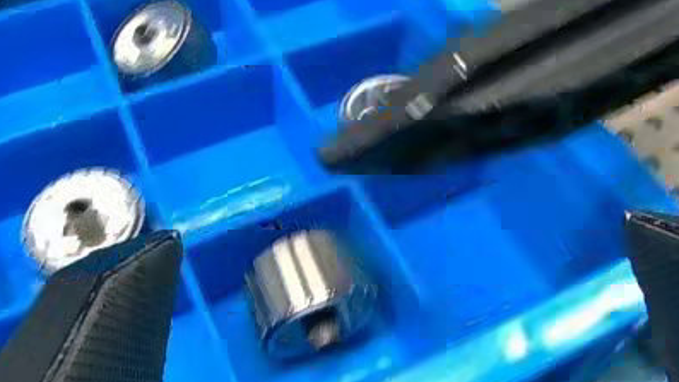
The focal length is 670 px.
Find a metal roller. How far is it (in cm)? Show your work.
Location: (307, 288)
Endpoints: (287, 234), (332, 347)
Span in the image = √((332 − 287)² + (347 − 234)²) = 122 px
Real span ≈ 3.8 cm
Distance = focal length × real span ÷ span in the image = 670 × 3.8 ÷ 122 = 20.9 cm
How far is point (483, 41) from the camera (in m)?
0.12
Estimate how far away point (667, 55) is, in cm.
12.2
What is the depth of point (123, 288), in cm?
8.2
